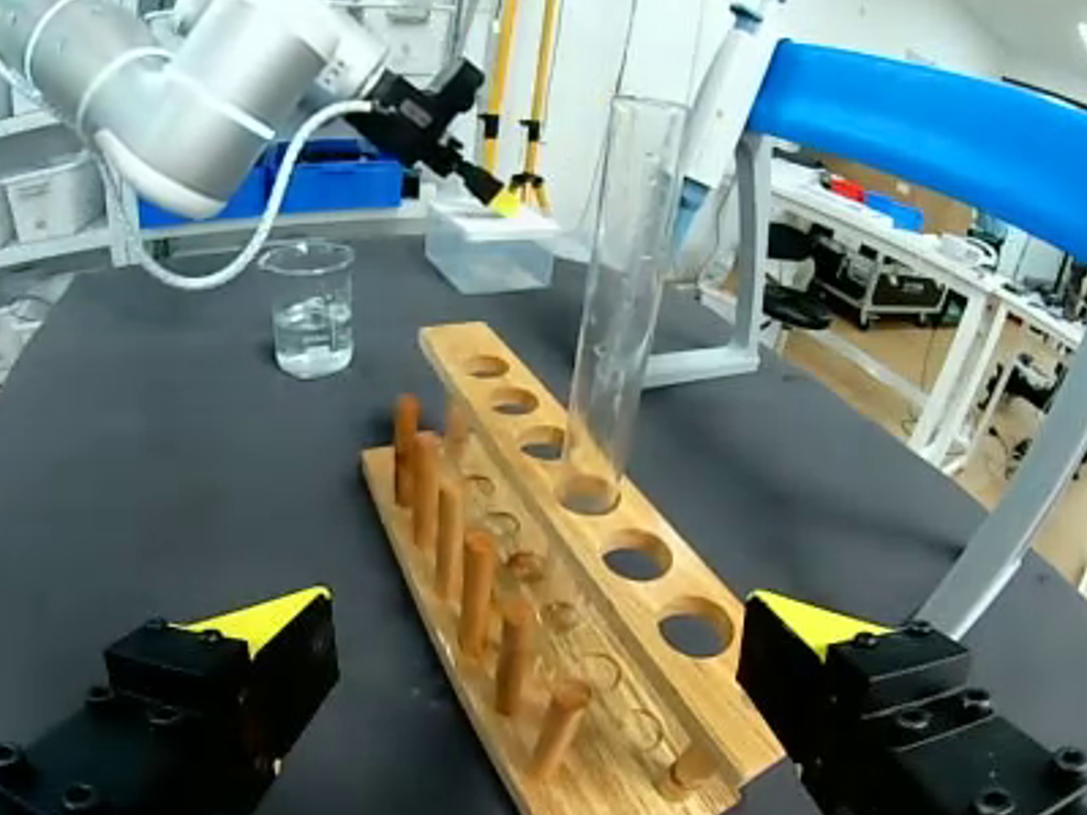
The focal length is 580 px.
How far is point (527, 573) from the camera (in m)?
0.247
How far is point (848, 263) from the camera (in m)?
2.894
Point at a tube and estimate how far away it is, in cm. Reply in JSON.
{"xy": [636, 203], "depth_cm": 14.1}
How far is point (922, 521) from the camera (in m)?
0.321
